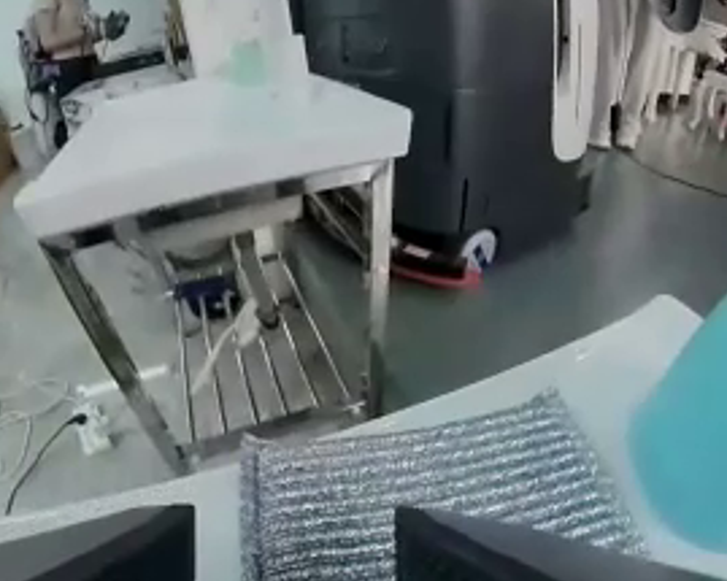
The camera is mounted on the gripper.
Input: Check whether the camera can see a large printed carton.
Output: No.
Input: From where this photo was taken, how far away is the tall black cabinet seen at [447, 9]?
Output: Approximately 70.0 cm.
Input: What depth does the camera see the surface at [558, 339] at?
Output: Approximately 90.1 cm.
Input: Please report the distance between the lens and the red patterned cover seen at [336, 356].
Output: Red patterned cover not visible.
